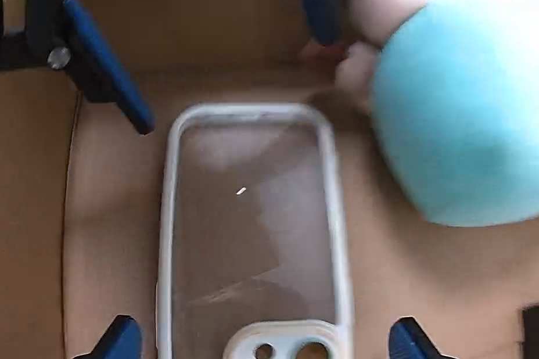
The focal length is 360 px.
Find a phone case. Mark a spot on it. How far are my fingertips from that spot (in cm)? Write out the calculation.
Where the fingertips would meet: pixel (267, 319), depth ≈ 12.9 cm
Phone case: pixel (255, 302), depth ≈ 15.4 cm
Ahead = object depth - fingertip depth = 15.4 - 12.9 = 2.5 cm
Right of the fingertips ≈ -0.5 cm
Down from the fingertips ≈ -0.1 cm
Straight-line distance = √(ahead² + right² + down²) = √(2.5² + (-0.5)² + (-0.1)²) = 2.6 cm
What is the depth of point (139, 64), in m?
0.19
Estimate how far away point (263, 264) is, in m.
0.16
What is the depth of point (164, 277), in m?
0.15
